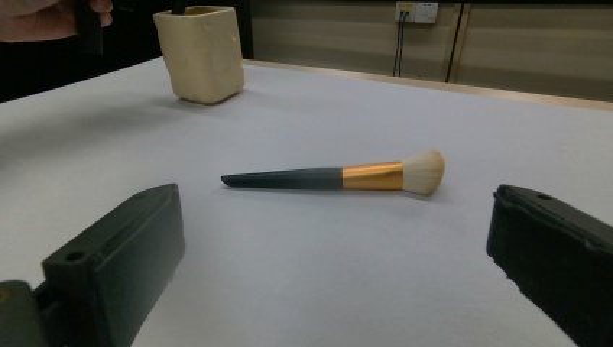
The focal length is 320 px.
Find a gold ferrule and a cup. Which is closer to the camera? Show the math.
Gold ferrule: at (370, 177), depth ≈ 24.1 cm
Cup: at (198, 38), depth ≈ 36.5 cm
Depths: 24.1 < 36.5
Closer to the camera: gold ferrule
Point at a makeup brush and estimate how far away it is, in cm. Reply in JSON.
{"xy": [411, 175], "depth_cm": 23.5}
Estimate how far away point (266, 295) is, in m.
0.174
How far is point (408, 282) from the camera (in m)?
0.176
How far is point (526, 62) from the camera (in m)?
1.269
